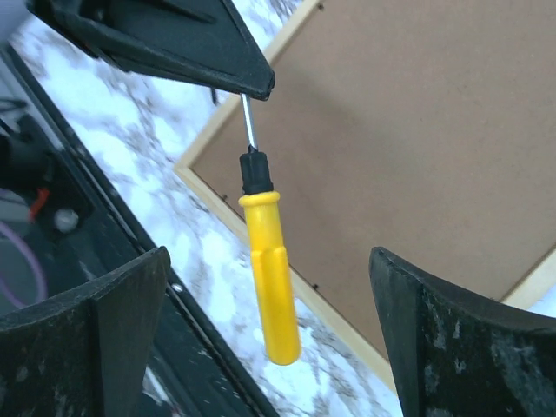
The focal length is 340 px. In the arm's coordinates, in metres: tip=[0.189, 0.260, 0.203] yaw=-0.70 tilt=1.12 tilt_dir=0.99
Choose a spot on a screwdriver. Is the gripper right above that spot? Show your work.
Screwdriver: pixel (259, 200)
Going straight down, the gripper lands at: (267, 255)
Error right in the picture ≈ -0.002 m
Error up in the picture ≈ 0.022 m
Picture right, in the arm's axes = (cos(yaw), sin(yaw)) = (cos(-0.70), sin(-0.70)) = (0.765, -0.644)
Picture up, in the arm's axes = (-sin(yaw), cos(yaw)) = (0.644, 0.765)
Move = error right × picture right + error up × picture up = -0.002 × (0.765, -0.644) + 0.022 × (0.644, 0.765) = (0.013, 0.018) m
New position = tip + move = (0.189, 0.260) + (0.013, 0.018) = (0.202, 0.278) m
Distance to move = √(0.013² + 0.018²) = 0.022 m
Lined up (within 0.02 m)? 0.022 ≥ 0.02, so no
